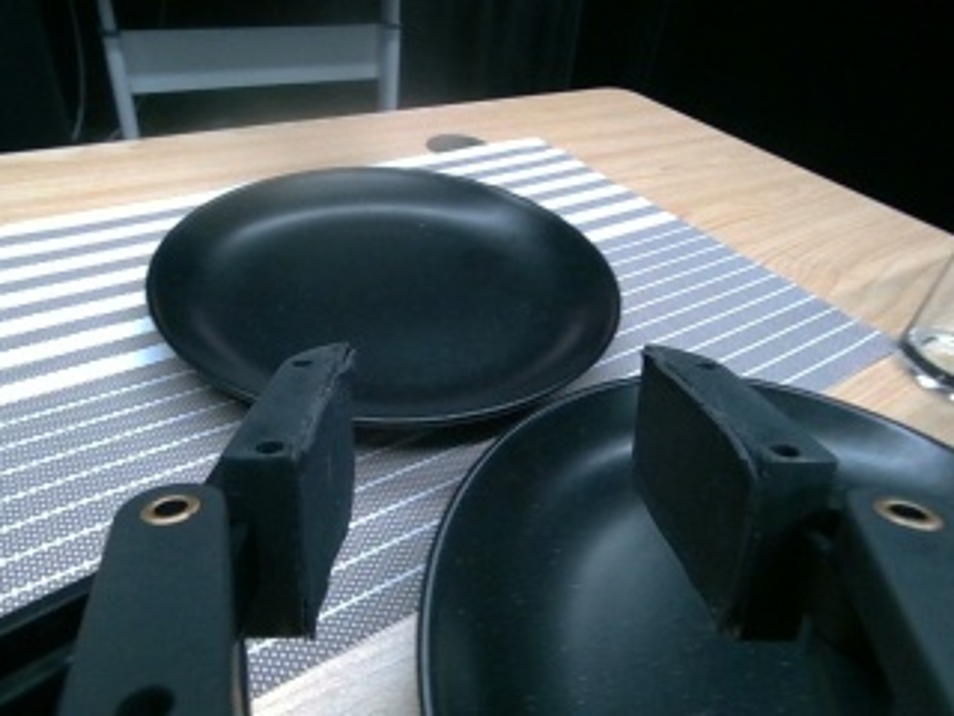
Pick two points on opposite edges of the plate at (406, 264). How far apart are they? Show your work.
Actual span: about 20.6 cm
Opposite edges: (147, 296), (618, 296)
Span in pixels = 618 - 147 = 471 px
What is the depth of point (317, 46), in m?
1.765
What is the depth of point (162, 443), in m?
0.239
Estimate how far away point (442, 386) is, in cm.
26.4
